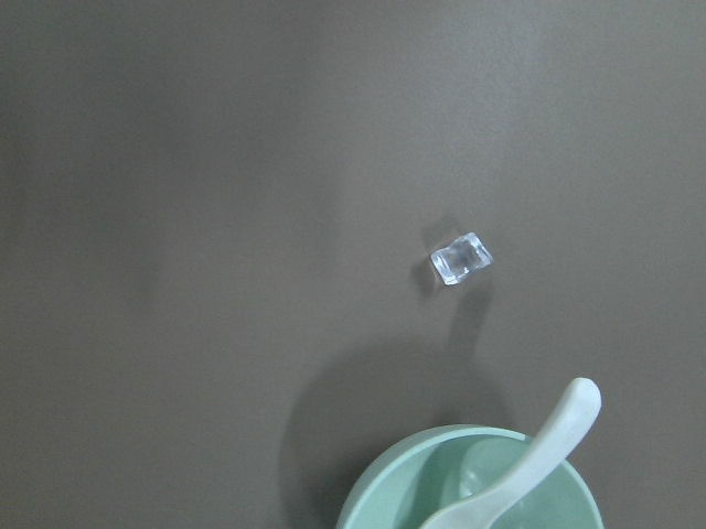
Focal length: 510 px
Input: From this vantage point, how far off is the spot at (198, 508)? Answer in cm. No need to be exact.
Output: roughly 30 cm
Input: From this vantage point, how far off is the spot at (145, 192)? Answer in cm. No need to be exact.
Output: roughly 30 cm
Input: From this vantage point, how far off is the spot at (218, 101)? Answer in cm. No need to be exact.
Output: roughly 31 cm
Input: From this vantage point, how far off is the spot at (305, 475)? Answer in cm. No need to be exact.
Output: roughly 31 cm
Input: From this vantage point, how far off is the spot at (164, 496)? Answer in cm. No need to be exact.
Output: roughly 30 cm
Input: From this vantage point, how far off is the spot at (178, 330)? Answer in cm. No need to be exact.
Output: roughly 30 cm
